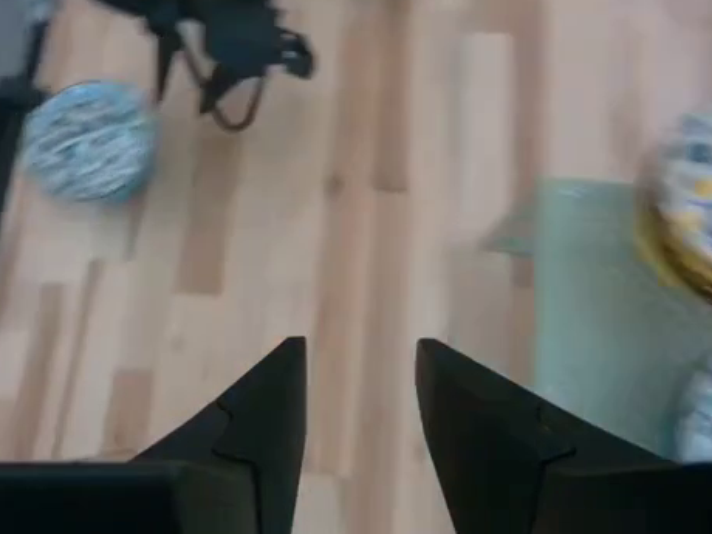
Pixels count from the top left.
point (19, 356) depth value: 44 cm
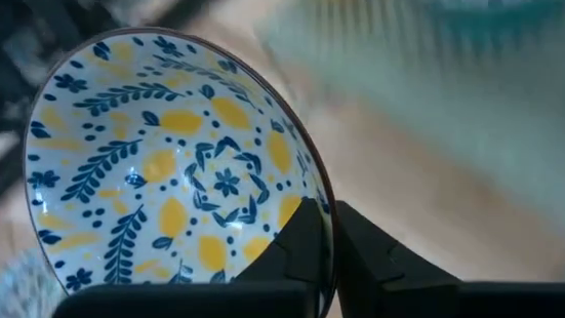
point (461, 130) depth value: 33 cm
